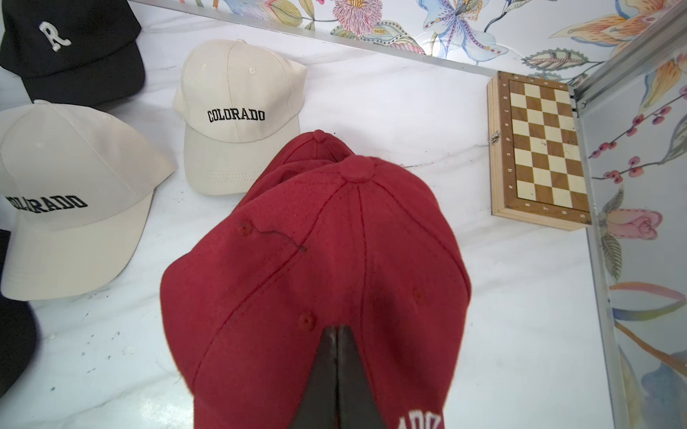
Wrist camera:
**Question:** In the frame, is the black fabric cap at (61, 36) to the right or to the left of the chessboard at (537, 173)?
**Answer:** left

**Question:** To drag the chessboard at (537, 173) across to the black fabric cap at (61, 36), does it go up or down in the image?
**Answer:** up

